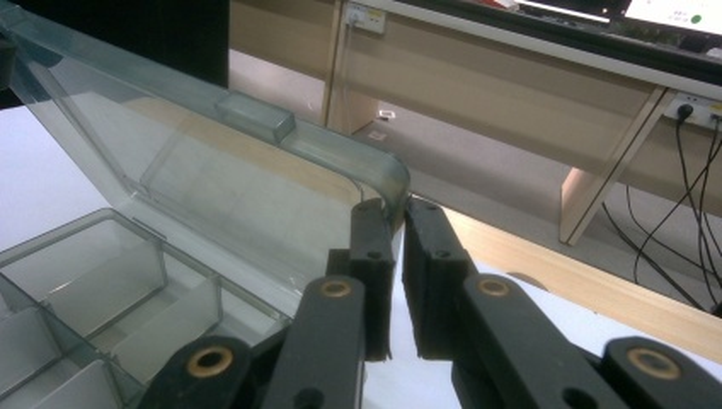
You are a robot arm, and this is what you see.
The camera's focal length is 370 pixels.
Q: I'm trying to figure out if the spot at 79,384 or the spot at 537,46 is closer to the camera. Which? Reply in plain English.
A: The nearer one is the spot at 79,384.
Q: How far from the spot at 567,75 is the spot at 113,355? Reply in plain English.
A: It's about 1.49 metres.
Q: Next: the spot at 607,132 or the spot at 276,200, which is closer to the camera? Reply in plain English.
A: The spot at 276,200 is the nearer one.
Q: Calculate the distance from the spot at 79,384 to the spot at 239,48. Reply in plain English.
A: Roughly 1.90 metres.
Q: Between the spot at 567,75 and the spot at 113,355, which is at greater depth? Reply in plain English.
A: Farther: the spot at 567,75
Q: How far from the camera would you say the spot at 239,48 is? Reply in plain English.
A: Approximately 1.80 metres.
